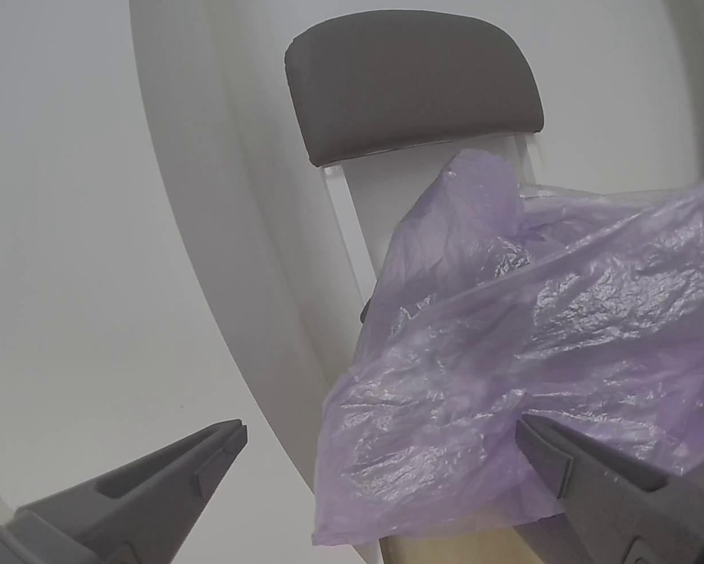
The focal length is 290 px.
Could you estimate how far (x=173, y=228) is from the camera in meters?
0.16

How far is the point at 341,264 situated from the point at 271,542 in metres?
0.38

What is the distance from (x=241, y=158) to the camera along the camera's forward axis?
387 mm

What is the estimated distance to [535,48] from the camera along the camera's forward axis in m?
0.39

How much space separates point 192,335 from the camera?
7.19 inches

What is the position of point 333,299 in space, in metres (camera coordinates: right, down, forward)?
(-0.030, 0.030, 0.480)

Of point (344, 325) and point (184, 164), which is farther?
point (344, 325)

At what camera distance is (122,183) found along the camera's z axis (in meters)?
0.15

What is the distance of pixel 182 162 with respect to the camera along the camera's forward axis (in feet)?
0.62

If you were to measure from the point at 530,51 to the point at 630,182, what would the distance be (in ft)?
1.29

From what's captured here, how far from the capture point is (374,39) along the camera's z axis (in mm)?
305

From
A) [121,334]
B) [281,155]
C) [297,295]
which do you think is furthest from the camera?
[297,295]

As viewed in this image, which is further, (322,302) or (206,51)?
(322,302)

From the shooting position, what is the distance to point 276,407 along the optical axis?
0.23 meters

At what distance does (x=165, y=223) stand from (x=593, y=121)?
73.5 cm

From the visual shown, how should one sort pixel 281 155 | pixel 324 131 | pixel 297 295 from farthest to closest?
pixel 297 295 > pixel 281 155 > pixel 324 131

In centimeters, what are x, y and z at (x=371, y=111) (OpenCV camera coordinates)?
(2.0, -20.1, 31.6)

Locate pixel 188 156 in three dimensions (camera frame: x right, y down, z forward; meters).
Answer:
(-0.127, -0.096, 0.201)

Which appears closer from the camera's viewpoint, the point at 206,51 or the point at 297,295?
the point at 206,51

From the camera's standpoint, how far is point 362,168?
16.89 inches

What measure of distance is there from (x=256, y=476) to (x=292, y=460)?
3.8cm

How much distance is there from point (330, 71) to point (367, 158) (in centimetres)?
14.8

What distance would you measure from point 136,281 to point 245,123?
1.063ft
